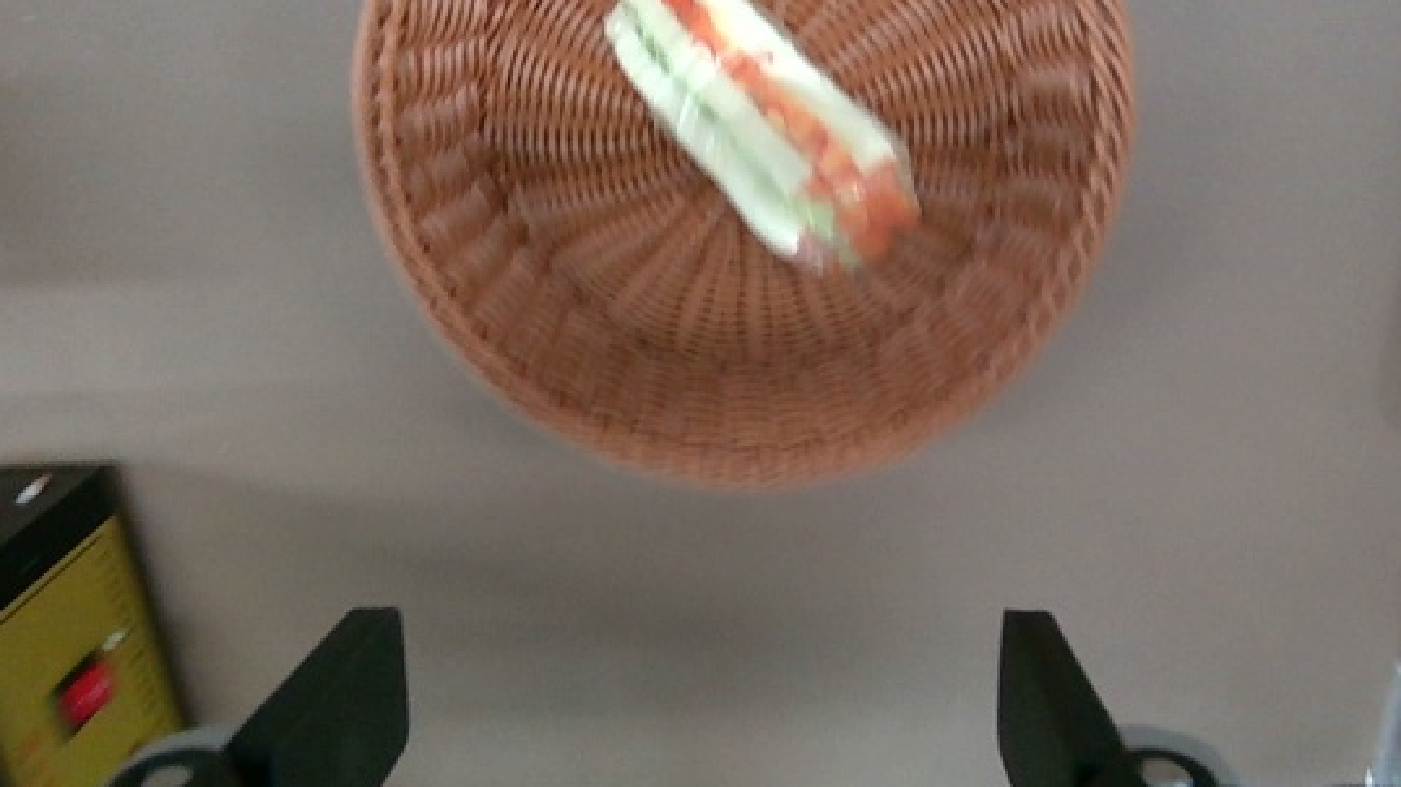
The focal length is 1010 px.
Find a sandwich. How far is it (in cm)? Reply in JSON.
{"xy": [759, 136], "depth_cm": 33.2}
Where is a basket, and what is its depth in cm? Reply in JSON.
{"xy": [470, 261], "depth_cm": 41.8}
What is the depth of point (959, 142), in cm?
42.8
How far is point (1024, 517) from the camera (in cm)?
50.3
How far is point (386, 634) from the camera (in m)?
0.142
